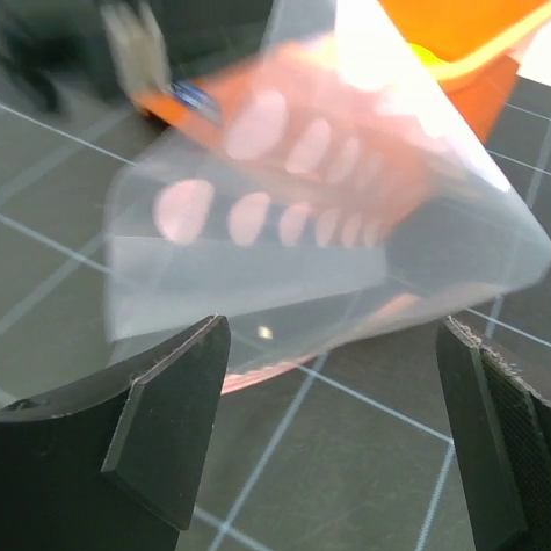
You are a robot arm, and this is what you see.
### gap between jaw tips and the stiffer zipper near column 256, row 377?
7.0 in.

